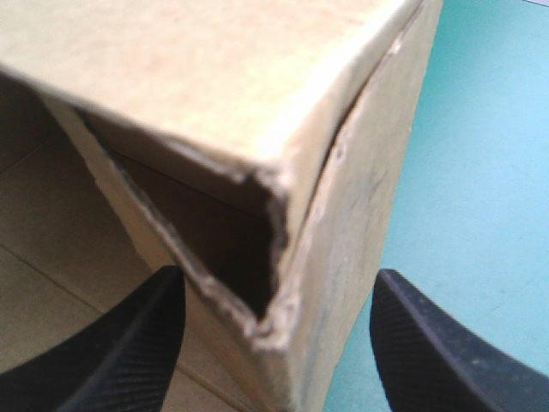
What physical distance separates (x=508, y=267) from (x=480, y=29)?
23.5 cm

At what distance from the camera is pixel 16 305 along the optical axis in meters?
0.247

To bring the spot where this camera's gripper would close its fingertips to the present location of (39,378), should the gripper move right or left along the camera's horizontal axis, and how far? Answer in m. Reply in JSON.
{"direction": "left", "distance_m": 0.038}

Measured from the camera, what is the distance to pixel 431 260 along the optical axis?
0.843 feet

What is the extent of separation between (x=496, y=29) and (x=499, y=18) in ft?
0.057

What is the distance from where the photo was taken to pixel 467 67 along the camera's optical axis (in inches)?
14.00

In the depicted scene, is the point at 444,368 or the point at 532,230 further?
the point at 532,230

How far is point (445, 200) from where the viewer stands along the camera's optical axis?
282mm

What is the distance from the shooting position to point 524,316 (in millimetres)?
233

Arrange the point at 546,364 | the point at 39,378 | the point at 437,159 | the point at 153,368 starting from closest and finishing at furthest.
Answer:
the point at 39,378 → the point at 153,368 → the point at 546,364 → the point at 437,159

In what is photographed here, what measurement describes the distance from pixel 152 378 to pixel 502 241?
0.767 feet

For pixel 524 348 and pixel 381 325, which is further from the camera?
pixel 524 348

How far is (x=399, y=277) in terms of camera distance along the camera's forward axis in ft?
0.370

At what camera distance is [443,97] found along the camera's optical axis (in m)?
0.338

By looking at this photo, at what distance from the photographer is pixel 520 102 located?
326mm

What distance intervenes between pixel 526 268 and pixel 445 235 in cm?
4.6

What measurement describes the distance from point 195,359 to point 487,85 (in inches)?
11.64

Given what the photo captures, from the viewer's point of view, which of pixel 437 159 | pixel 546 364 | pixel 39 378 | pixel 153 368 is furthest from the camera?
pixel 437 159

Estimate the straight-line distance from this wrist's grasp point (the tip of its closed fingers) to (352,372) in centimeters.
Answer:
12.7

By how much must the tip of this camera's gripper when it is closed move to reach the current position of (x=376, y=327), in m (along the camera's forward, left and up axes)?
(-0.007, -0.026, -0.006)

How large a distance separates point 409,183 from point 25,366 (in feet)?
0.857

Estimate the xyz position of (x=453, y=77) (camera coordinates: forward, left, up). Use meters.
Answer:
(0.349, -0.147, 0.089)

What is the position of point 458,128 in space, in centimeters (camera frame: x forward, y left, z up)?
(31.7, -13.7, 4.3)

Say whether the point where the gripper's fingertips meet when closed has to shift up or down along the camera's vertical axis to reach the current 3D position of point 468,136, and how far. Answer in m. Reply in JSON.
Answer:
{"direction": "up", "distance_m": 0.068}

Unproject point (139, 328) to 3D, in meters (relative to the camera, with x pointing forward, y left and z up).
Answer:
(0.086, 0.027, -0.029)

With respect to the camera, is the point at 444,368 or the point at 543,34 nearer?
the point at 444,368

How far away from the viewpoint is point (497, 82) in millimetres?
341
